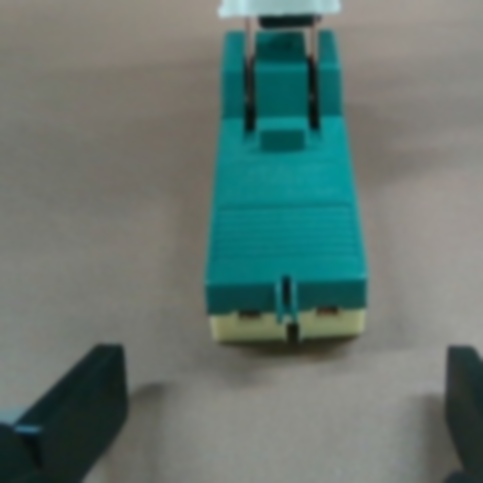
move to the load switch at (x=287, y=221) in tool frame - 0 cm to the right, 5 cm up, 1 cm back
